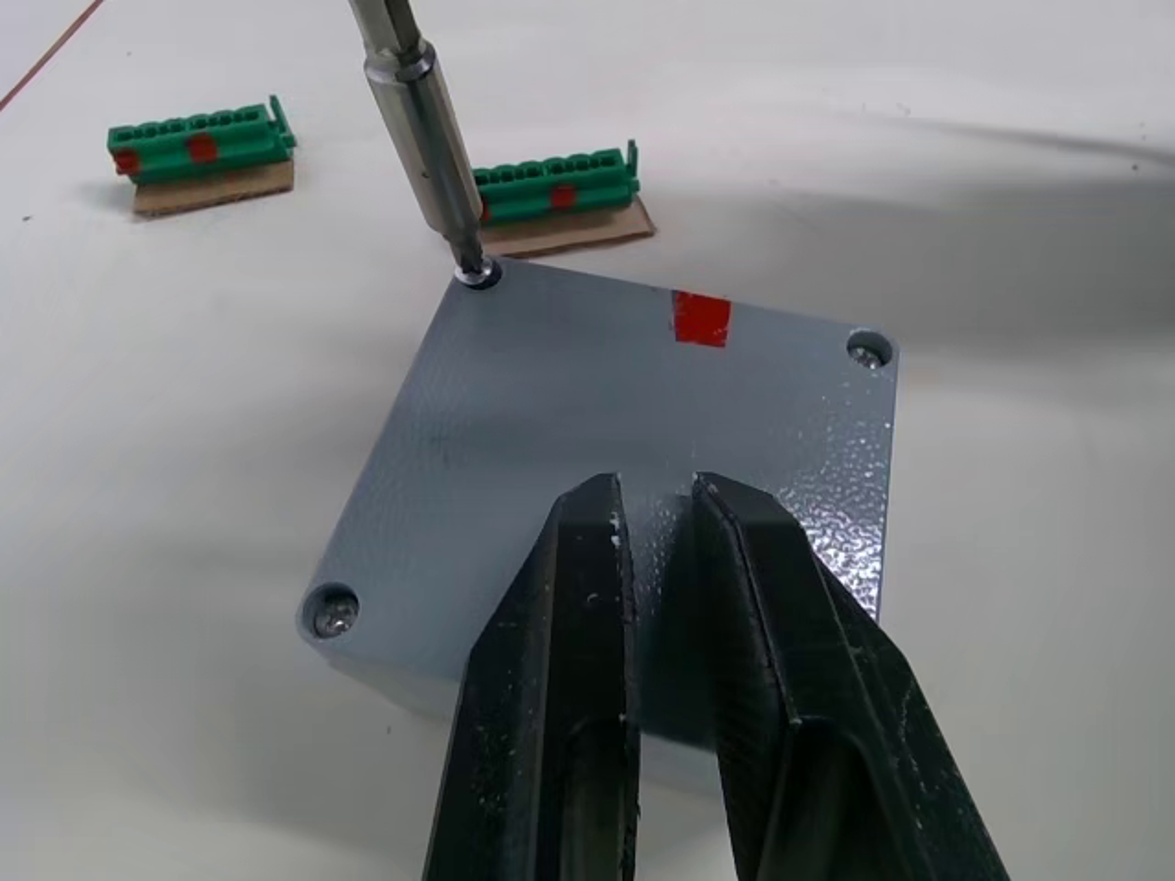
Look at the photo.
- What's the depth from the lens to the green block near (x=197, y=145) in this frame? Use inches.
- Looking through the camera, the green block near (x=197, y=145) is about 7.9 in away.
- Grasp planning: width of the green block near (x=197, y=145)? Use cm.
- Measured across, the green block near (x=197, y=145) comes to 1.6 cm.
